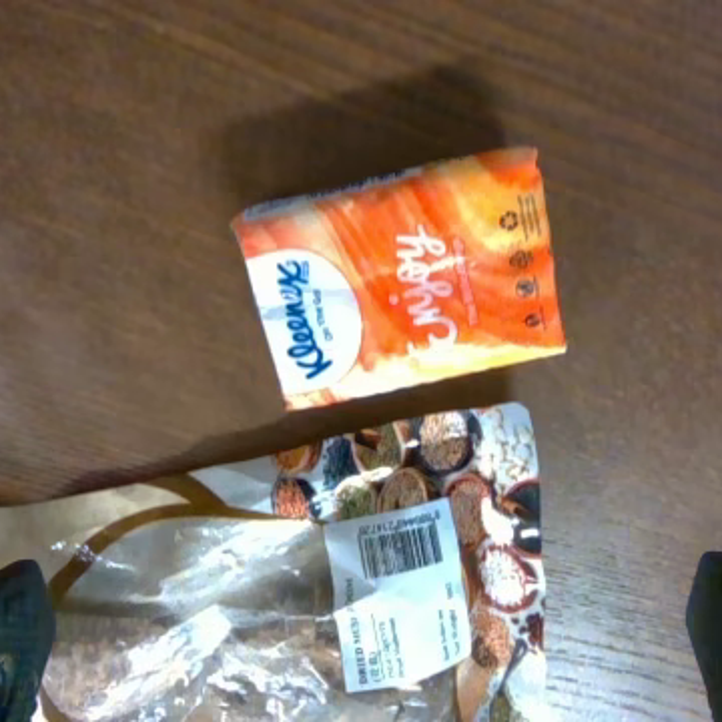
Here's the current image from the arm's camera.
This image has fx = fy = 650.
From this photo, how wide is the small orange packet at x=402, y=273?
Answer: In reality, the small orange packet at x=402, y=273 is 7 centimeters wide.
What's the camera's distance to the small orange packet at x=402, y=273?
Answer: From where the picture was taken, the small orange packet at x=402, y=273 is about 16 centimeters away.
